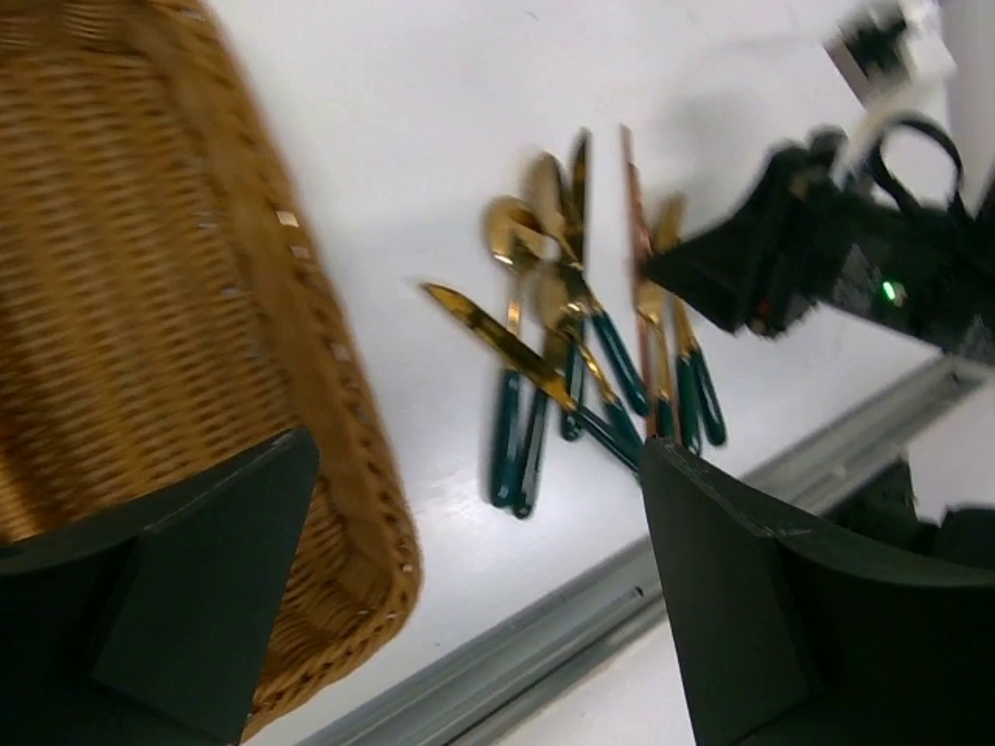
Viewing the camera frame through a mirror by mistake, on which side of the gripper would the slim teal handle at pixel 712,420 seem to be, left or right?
left

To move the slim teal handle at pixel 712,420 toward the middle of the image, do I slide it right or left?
left

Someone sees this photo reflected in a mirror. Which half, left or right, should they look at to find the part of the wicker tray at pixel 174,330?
right

